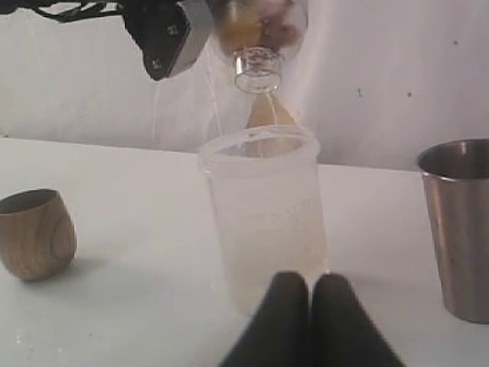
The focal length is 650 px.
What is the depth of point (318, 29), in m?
0.877
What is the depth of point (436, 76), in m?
0.808
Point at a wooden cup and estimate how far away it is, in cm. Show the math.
Location: (31, 222)
Opposite edges: (20, 194), (48, 277)
Span in the image = sqrt((48 - 20)**2 + (277 - 194)**2) = 88 px
Physical span ~ 9.5 cm
Depth = focal length * physical span / span in the image = 650 * 9.5 / 88 = 70.2 cm
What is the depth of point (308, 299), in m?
0.109
